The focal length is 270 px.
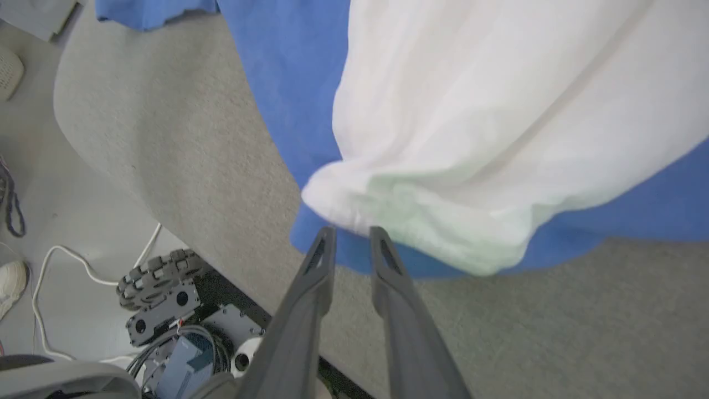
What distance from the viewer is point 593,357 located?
0.395 ft

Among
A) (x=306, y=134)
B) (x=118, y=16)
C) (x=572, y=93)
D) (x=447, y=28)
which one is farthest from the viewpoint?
(x=118, y=16)

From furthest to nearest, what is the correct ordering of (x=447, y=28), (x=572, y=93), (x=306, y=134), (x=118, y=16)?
(x=118, y=16) > (x=306, y=134) > (x=447, y=28) > (x=572, y=93)

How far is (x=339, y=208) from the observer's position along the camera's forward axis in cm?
12.7

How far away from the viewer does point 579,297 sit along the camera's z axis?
4.88 inches

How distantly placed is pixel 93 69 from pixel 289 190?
0.940 feet

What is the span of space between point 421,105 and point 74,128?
36.6 centimetres

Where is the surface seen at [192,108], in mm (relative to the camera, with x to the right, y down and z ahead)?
(-127, -72, 214)

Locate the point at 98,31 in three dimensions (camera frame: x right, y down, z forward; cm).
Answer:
(-27.9, -18.4, 28.3)

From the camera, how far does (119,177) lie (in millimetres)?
247

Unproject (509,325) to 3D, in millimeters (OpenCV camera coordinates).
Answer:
(77, 62, 133)

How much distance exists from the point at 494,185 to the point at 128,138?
0.300m

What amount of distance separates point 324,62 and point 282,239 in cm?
11.7

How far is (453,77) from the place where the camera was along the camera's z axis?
0.133 meters

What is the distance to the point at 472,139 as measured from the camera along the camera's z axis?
0.378 ft

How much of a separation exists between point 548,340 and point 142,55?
0.370m

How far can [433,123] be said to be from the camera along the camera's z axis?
0.130 m

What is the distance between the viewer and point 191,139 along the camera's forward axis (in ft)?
0.696

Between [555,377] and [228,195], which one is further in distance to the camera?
[228,195]

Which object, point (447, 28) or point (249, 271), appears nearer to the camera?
point (447, 28)

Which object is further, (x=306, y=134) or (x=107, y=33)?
(x=107, y=33)

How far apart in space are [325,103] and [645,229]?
16.7cm

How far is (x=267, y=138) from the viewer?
186 mm
